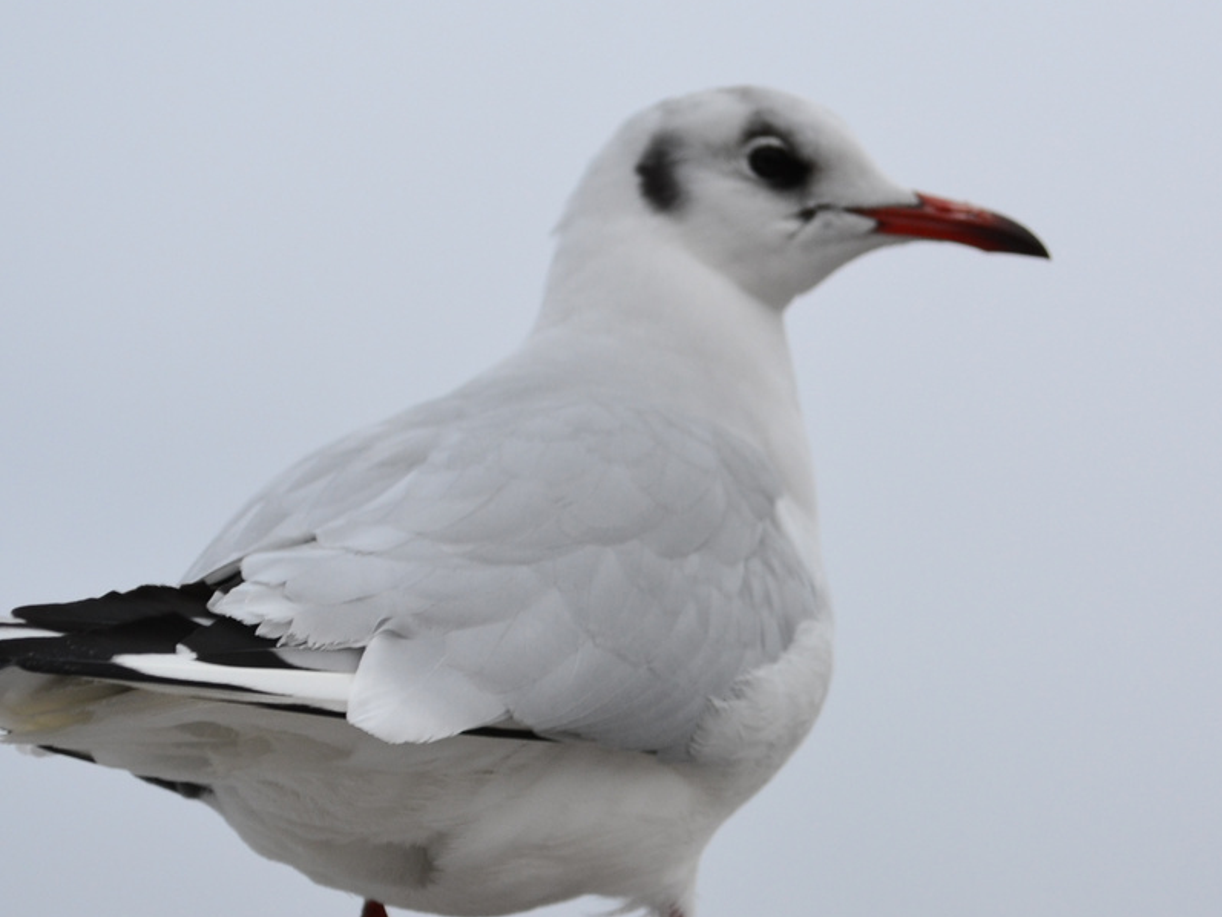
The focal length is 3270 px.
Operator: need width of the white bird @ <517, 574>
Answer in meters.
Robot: I'd estimate 0.121 meters.
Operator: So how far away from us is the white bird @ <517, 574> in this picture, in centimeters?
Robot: It's roughly 74.0 centimeters from the lens.
